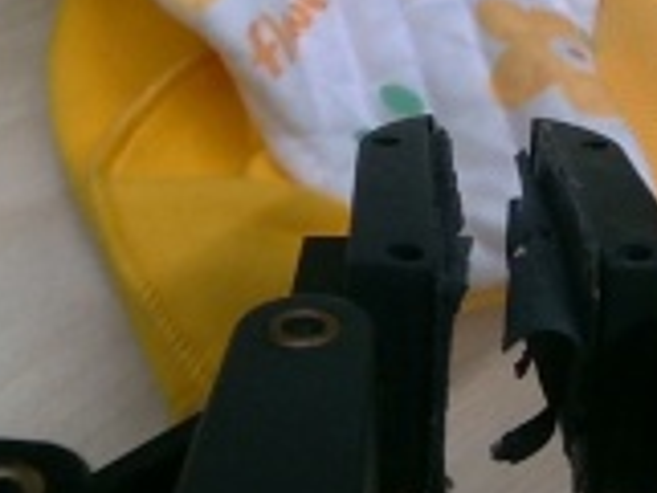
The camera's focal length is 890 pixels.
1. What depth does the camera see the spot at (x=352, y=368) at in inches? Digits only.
2.6
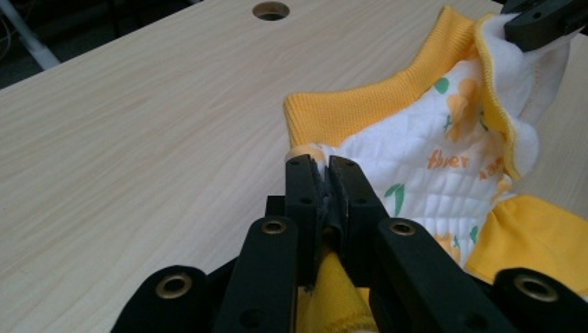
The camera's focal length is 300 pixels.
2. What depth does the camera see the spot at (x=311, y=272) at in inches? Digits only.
3.1
